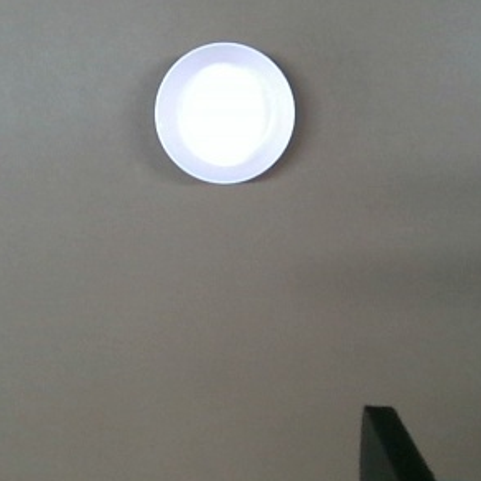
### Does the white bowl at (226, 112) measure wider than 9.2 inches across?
No

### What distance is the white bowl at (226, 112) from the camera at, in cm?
~58.2 centimeters

